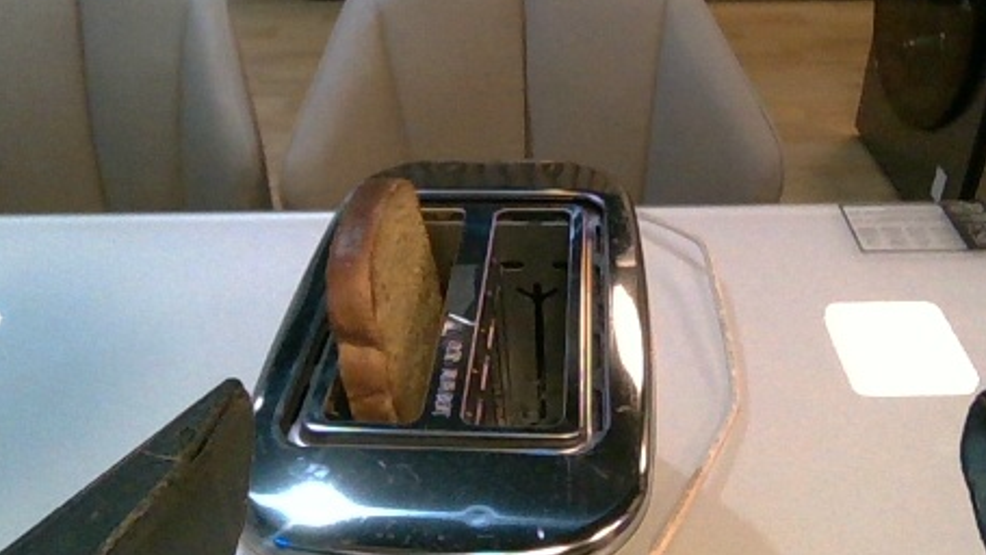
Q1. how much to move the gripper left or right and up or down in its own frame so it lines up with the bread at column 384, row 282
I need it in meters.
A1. 0.069 m left, 0.125 m down

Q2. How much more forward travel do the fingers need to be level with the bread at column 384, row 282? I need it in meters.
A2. 0.212 m

